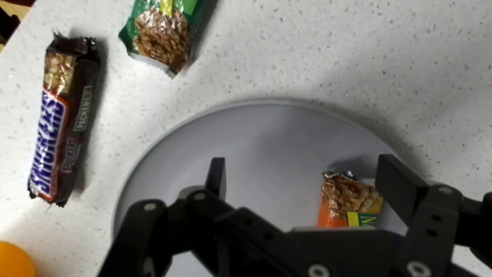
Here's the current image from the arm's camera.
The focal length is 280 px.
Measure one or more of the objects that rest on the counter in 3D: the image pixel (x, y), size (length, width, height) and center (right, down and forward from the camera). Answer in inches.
1. Snickers bar: [72, 65]; [5.0, 1.2, 1.2]; [-5.4, -0.5, 8.3] in

